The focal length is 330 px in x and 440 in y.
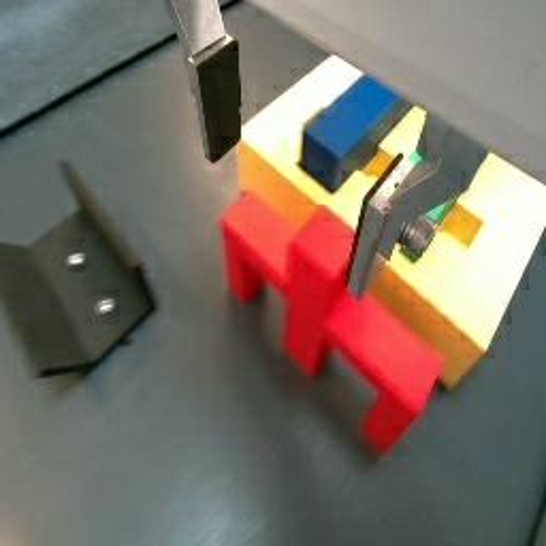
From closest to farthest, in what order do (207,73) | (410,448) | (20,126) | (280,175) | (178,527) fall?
1. (207,73)
2. (178,527)
3. (410,448)
4. (280,175)
5. (20,126)

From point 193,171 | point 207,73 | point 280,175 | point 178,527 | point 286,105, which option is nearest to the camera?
point 207,73

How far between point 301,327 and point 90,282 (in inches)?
7.38

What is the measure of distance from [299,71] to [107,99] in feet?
0.810

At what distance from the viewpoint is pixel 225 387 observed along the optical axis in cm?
25.3

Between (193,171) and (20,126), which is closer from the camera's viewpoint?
(193,171)

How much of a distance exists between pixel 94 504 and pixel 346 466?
0.169 meters

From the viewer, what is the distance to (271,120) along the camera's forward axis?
30.6 centimetres

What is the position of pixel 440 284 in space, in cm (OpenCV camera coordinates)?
(11.9, 0.6, 22.8)

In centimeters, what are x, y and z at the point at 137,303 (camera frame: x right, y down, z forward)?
(-10.8, 2.0, 27.8)

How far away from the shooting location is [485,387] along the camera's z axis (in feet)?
0.831

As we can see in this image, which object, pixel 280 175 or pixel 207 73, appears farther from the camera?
pixel 280 175

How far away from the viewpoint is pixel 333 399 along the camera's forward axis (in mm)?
249

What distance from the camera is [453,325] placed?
0.709 feet

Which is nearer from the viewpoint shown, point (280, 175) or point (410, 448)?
point (410, 448)

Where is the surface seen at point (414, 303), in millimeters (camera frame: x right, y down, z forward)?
(104, 16, 233)

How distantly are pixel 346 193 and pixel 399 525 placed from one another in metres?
0.180

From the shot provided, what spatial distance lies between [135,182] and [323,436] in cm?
26.3

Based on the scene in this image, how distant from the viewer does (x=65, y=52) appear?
40.5cm

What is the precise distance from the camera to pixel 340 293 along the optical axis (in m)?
0.199

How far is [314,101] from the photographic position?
320 mm

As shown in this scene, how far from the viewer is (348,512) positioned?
21.6 cm

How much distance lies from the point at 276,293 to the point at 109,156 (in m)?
0.225
